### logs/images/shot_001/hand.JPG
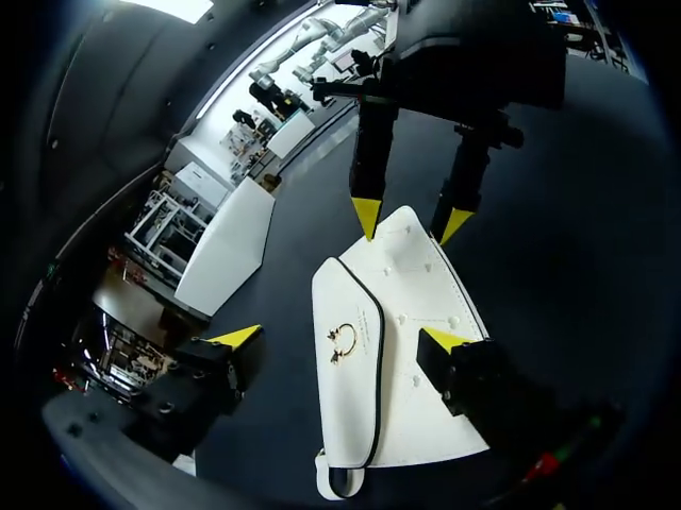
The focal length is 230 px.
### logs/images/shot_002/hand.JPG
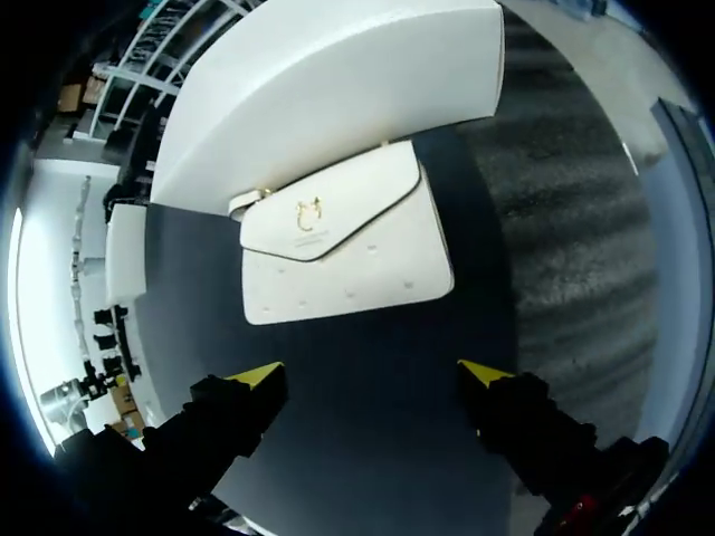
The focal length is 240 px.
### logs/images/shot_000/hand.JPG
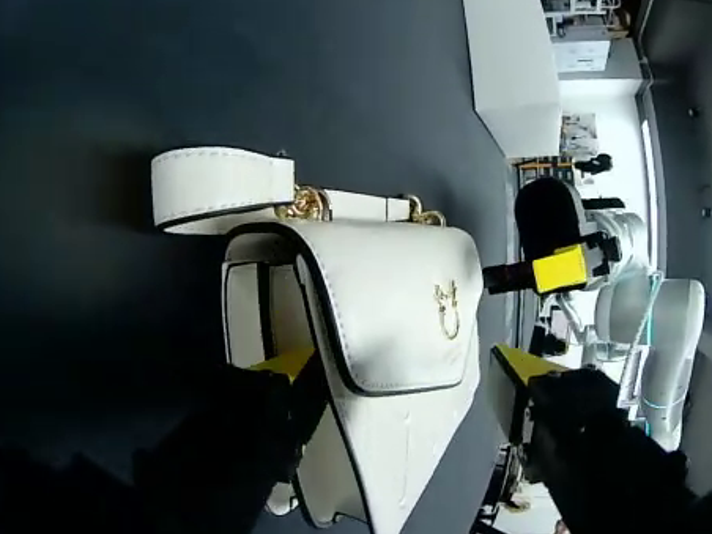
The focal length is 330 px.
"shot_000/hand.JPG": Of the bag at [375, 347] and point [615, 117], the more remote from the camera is point [615, 117].
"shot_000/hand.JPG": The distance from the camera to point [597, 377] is 7.2 centimetres.
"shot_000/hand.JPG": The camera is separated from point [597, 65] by 318.2 centimetres.
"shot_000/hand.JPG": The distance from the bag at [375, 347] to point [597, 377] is 7.5 centimetres.
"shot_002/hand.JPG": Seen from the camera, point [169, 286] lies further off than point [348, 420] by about 17.6 centimetres.
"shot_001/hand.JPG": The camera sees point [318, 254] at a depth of 38.2 centimetres.
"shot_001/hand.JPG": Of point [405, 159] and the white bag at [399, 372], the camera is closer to the white bag at [399, 372].
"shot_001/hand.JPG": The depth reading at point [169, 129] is 334.5 centimetres.
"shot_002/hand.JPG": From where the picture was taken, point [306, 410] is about 27.6 centimetres away.
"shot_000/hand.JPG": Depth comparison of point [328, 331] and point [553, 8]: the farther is point [553, 8].
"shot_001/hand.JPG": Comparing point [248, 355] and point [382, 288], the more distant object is point [382, 288].
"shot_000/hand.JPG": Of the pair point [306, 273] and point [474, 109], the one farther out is point [474, 109].
